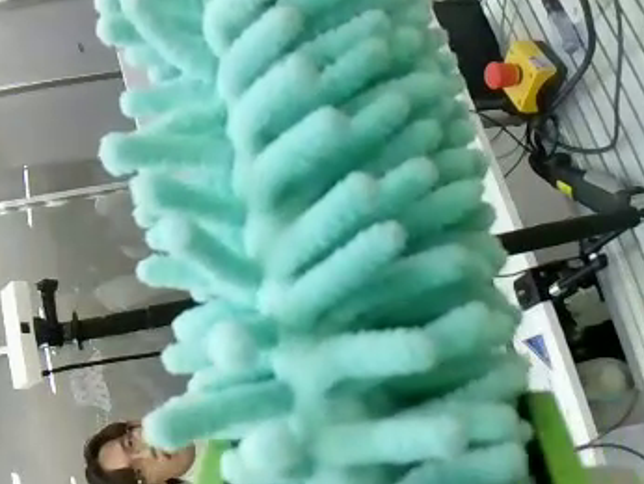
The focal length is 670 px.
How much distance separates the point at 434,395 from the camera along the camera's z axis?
0.104 m

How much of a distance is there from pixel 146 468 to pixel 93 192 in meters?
1.647

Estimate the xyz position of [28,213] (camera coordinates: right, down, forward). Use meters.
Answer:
(-1.282, -0.121, 2.728)

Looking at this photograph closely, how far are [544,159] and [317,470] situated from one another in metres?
0.917

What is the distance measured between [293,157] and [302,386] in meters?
0.038

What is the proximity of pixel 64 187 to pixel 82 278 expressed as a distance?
43.4 centimetres

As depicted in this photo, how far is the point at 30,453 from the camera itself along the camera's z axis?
236.7 centimetres

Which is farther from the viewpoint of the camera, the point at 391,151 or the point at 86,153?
the point at 86,153

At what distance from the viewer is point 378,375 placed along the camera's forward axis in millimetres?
100

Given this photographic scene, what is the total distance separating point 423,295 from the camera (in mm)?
107

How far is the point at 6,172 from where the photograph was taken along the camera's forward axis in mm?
2770

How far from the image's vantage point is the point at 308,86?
0.117 metres

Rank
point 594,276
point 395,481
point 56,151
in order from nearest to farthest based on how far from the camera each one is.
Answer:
1. point 395,481
2. point 594,276
3. point 56,151

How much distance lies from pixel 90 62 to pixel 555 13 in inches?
106.06

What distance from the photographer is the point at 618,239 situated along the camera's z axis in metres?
0.828

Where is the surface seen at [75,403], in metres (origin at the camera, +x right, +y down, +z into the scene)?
(-0.982, 0.636, 2.478)

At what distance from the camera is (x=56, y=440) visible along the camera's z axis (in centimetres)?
240.7

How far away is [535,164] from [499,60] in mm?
180

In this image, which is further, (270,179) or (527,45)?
(527,45)

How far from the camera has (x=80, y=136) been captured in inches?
114.71

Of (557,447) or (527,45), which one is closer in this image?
(557,447)

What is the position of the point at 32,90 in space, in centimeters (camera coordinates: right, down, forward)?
(-138.8, -71.3, 293.1)

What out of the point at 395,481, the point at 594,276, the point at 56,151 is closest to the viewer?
the point at 395,481
